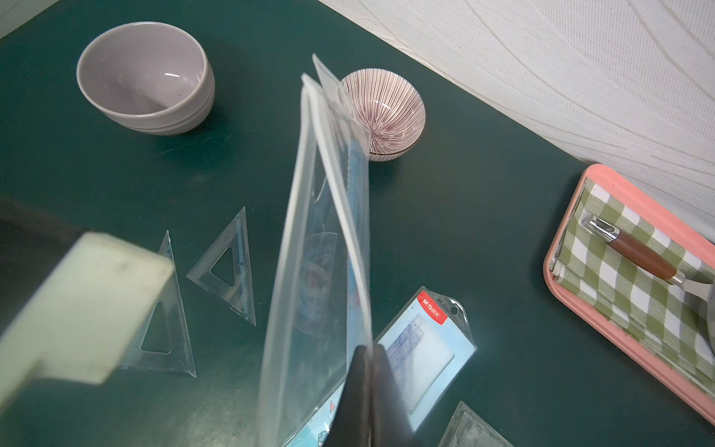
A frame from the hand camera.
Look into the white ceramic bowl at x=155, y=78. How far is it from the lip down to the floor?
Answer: About 2.3 inches
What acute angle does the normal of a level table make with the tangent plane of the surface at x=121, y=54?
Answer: About 28 degrees
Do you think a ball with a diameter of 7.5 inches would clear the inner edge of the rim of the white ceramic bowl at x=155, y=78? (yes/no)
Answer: No
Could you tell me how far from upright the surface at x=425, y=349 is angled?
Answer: About 87 degrees
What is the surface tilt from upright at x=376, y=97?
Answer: About 38 degrees
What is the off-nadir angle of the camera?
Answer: About 19 degrees
